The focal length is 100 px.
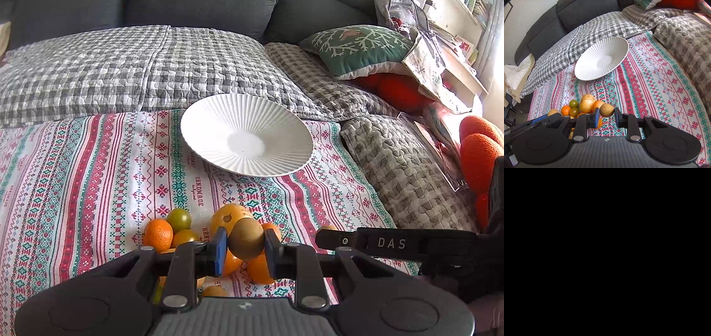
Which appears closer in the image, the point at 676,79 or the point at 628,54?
the point at 676,79

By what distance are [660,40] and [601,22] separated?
402mm

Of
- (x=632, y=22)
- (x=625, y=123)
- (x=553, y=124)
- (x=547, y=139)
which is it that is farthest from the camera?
(x=632, y=22)

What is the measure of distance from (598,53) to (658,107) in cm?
29.7

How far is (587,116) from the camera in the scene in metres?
0.100

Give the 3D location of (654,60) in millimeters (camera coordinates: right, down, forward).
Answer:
(136, -78, 243)

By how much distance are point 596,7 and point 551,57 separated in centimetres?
54.8

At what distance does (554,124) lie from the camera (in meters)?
0.075

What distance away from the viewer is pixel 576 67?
34.7 centimetres

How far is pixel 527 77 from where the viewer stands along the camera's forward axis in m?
0.818

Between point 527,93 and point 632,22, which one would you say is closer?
point 632,22

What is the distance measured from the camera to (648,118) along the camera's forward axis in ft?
0.279

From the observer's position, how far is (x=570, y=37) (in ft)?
1.992

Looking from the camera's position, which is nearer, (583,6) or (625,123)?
(625,123)

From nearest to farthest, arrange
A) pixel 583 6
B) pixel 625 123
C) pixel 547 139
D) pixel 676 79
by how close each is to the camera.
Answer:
pixel 547 139
pixel 625 123
pixel 676 79
pixel 583 6

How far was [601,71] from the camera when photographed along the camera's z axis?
0.300 metres

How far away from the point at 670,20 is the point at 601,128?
41.3cm

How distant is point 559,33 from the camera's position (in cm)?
77.6

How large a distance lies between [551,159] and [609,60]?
33.0 centimetres

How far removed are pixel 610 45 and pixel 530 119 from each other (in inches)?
22.78

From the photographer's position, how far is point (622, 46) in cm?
29.2

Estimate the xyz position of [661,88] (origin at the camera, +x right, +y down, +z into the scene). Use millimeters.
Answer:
(127, 1, 196)

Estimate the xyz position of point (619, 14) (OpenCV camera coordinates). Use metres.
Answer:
(0.087, -0.519, 0.534)
